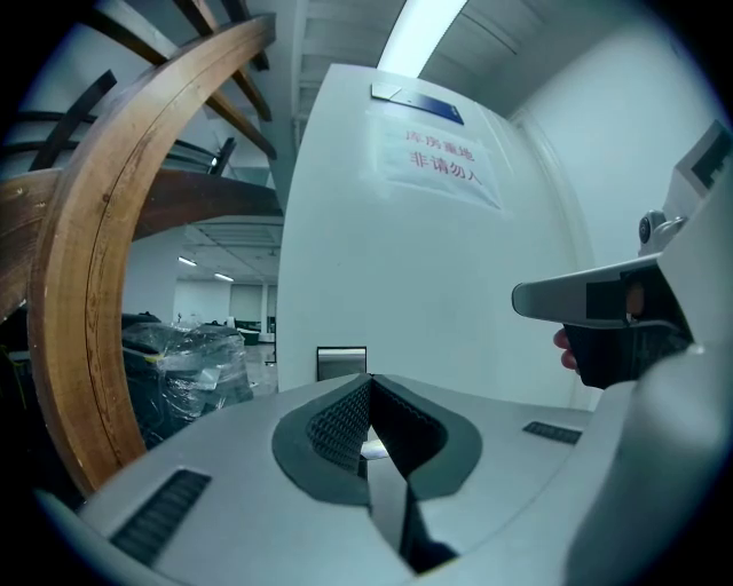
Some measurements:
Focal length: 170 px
what is distance between the spot at pixel (277, 192) and the spot at pixel (367, 206)
(1) 119 inches
(2) 36 inches
(3) 218 inches
(4) 65 inches

(4) 65 inches

what is distance between the spot at pixel (250, 175) and the spot at pixel (491, 167)
(1) 68 inches
(2) 33 inches
(3) 140 inches

(3) 140 inches

what is distance between the spot at pixel (419, 147) and the spot at pixel (298, 187)
(1) 20 inches
(2) 10 inches

(2) 10 inches

What's the depth of the spot at pixel (367, 206) in this frame?
(1) 10 inches
(2) 15 inches
(3) 7 inches
(4) 22 inches

(1) 10 inches

depth from camera for the spot at pixel (250, 175)
(1) 58 inches
(2) 146 inches
(3) 92 inches

(3) 92 inches

